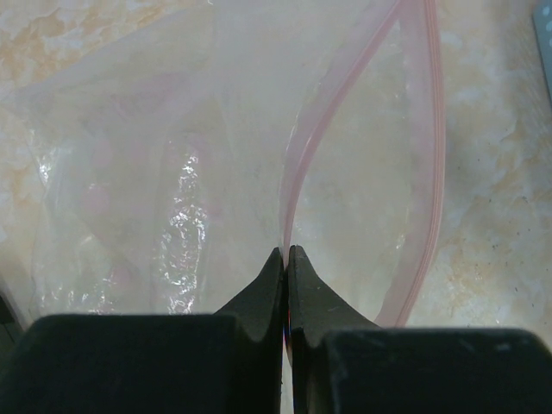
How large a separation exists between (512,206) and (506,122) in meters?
0.078

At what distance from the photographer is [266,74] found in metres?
0.359

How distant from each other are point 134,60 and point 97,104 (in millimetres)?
57

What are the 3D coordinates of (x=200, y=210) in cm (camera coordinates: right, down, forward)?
(-6.9, 0.4, 34.8)

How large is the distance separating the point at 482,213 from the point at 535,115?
0.344 feet

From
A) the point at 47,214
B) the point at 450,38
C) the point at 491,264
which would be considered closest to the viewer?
the point at 491,264

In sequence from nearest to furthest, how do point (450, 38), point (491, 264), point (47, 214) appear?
point (491, 264) → point (450, 38) → point (47, 214)

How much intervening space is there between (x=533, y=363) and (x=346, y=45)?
367 mm

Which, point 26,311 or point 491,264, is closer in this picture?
point 491,264

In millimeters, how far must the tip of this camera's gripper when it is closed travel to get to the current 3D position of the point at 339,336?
116

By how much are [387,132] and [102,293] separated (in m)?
0.306

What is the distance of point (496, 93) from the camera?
0.338 metres

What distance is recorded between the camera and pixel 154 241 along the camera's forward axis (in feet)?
1.143

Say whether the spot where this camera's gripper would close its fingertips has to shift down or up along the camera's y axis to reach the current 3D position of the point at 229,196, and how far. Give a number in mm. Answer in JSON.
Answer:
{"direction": "up", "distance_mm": 29}

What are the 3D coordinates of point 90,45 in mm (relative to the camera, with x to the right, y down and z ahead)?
(-189, -165, 384)

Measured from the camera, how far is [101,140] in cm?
36.5

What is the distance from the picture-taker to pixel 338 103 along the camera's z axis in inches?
13.73

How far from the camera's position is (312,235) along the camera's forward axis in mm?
342

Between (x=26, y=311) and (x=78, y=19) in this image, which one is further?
(x=78, y=19)

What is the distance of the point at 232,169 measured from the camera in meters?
0.349

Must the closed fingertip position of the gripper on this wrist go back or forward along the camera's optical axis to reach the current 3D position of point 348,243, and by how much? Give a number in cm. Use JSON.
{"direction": "forward", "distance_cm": 18.9}

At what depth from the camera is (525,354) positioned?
0.031 meters

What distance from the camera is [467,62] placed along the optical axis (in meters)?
0.343

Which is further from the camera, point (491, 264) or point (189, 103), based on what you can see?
point (189, 103)

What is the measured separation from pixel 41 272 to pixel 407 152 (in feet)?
1.201

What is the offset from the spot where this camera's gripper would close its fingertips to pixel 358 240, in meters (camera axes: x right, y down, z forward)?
(0.070, 0.011, 0.188)

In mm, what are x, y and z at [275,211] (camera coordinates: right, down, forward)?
(0, 4, 346)
